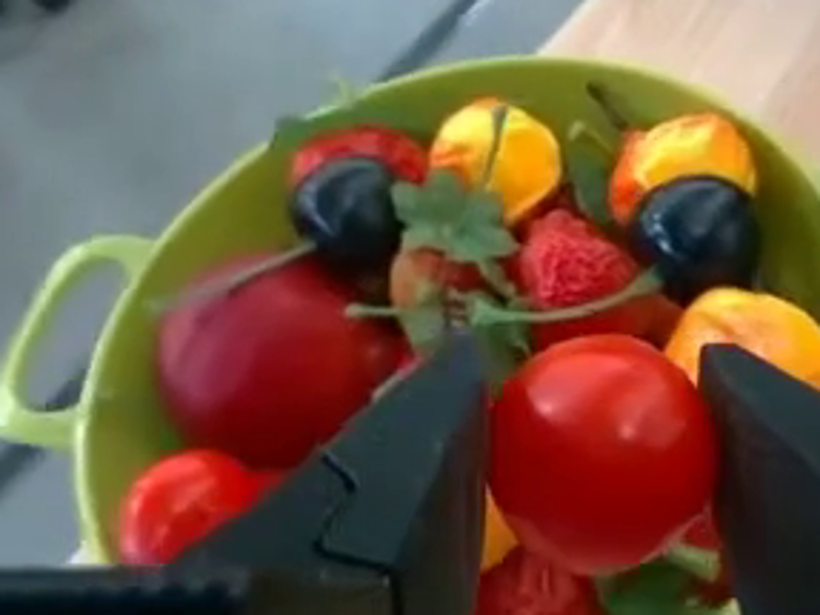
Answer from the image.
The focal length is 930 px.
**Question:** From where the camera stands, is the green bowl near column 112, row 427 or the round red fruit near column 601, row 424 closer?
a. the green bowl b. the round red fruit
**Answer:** b. the round red fruit

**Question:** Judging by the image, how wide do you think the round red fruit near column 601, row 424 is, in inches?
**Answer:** 0.9 in

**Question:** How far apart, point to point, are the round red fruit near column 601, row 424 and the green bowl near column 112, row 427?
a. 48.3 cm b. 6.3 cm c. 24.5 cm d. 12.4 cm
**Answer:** d. 12.4 cm

